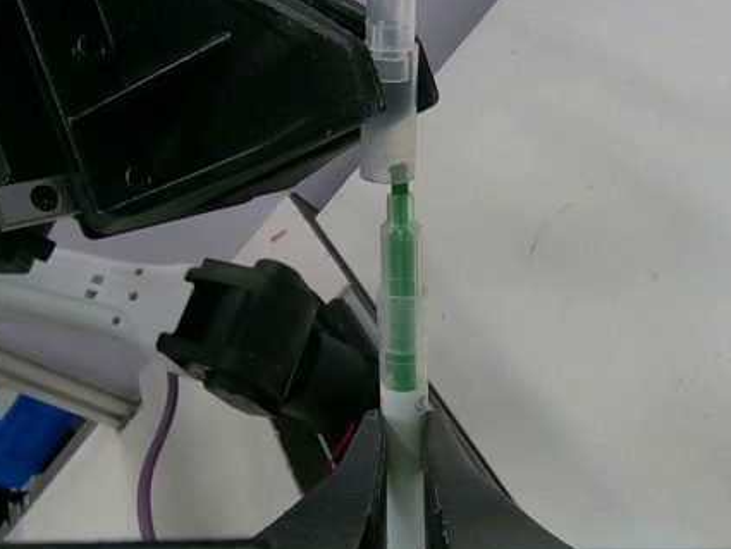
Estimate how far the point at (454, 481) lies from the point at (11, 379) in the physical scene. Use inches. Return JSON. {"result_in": 27.3}
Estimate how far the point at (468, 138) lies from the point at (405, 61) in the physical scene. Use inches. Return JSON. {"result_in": 18.7}
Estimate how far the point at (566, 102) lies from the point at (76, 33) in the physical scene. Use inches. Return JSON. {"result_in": 16.6}
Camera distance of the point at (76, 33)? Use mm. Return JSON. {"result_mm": 152}
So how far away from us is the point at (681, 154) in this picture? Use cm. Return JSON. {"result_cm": 40.9}
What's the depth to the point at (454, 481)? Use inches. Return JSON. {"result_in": 3.9}
